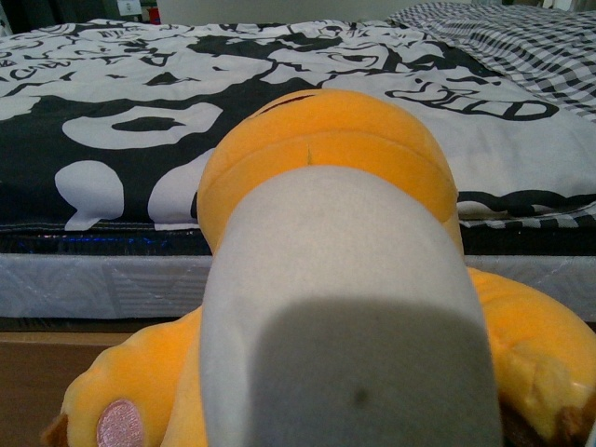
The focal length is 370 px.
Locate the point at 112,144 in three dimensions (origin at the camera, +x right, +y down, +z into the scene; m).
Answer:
(-0.126, -0.056, 0.249)

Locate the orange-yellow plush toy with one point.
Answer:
(327, 149)

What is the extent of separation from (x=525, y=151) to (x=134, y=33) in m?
1.07

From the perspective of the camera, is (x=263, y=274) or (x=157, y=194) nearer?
(x=263, y=274)

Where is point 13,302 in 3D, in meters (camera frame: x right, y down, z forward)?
(-0.183, 0.048, 0.236)

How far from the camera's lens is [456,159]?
228 mm

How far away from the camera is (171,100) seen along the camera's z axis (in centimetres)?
37.5

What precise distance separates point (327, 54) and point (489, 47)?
0.23 metres

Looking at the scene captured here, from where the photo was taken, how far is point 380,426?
67mm

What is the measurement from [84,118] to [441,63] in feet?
1.34

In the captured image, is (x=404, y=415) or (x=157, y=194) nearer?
(x=404, y=415)

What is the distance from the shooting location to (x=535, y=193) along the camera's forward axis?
211 mm

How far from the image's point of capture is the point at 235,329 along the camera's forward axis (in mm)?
81

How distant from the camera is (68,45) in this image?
0.80 m

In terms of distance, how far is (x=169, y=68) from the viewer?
51.1 cm

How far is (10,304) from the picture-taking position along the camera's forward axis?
0.776 feet

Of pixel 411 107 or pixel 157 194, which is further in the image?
pixel 411 107

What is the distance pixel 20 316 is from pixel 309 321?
25.2 centimetres
